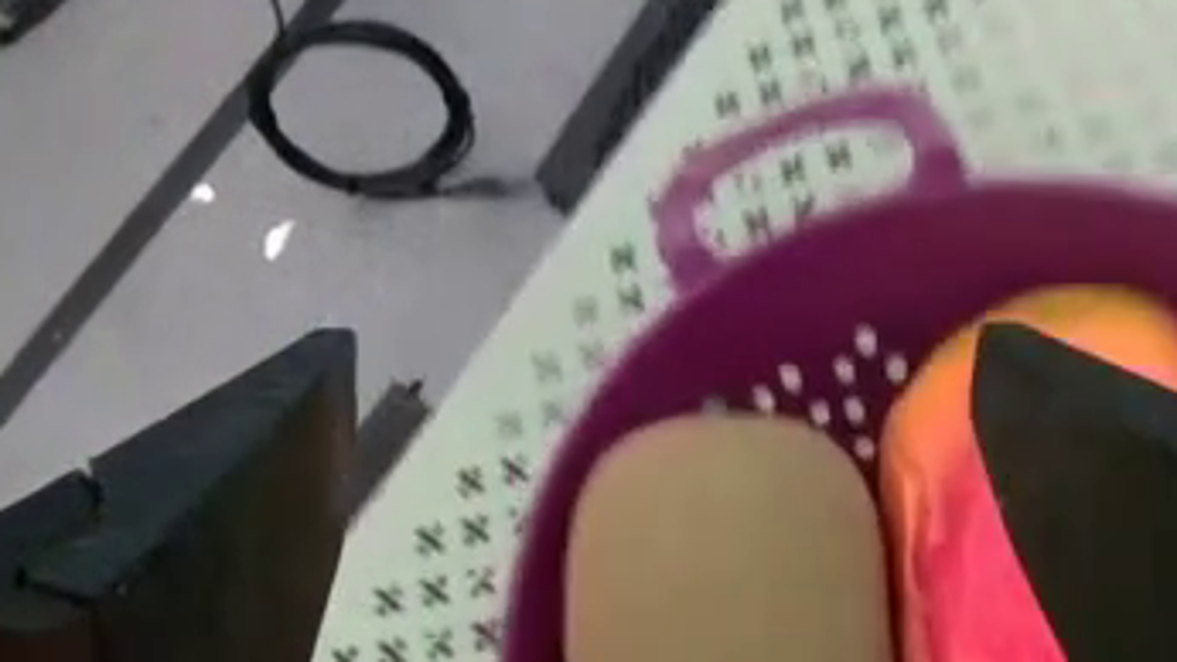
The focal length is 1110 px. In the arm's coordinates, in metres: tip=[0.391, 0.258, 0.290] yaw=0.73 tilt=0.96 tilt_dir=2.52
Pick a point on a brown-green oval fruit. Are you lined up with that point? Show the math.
Brown-green oval fruit: pixel (714, 581)
Where the gripper would land if it went straight down: (756, 526)
Gap right in the image ≈ -0.007 m
Gap up in the image ≈ -0.007 m
Image right, in the arm's axes = (cos(yaw), sin(yaw)) = (cos(0.73), sin(0.73)) = (0.745, 0.667)
Image up, in the arm's axes = (-sin(yaw), cos(yaw)) = (-0.667, 0.745)
Move = gap right * image right + gap up * image up = -0.007 * (0.745, 0.667) + (-0.007) * (-0.667, 0.745) = (-0.001, -0.010) m
Target = tip + move = (0.391, 0.258) + (-0.001, -0.010) = (0.390, 0.248) m
Length of the move = sqrt((-0.001)^2 + (-0.010)^2) = 0.010 m
Lined up (within 0.02 m)? 0.010 < 0.02, so yes
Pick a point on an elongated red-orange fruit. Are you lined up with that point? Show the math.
Elongated red-orange fruit: pixel (977, 598)
Where the gripper would land if it went straight down: (756, 526)
Gap right in the image ≈ 0.029 m
Gap up in the image ≈ -0.010 m
Image right, in the arm's axes = (cos(yaw), sin(yaw)) = (cos(0.73), sin(0.73)) = (0.745, 0.667)
Image up, in the arm's axes = (-sin(yaw), cos(yaw)) = (-0.667, 0.745)
Move = gap right * image right + gap up * image up = 0.029 * (0.745, 0.667) + (-0.010) * (-0.667, 0.745) = (0.028, 0.012) m
Target = tip + move = (0.391, 0.258) + (0.028, 0.012) = (0.419, 0.270) m
Length of the move = sqrt(0.028^2 + 0.012^2) = 0.030 m
Lined up (within 0.02 m)? 0.030 >= 0.02, so no
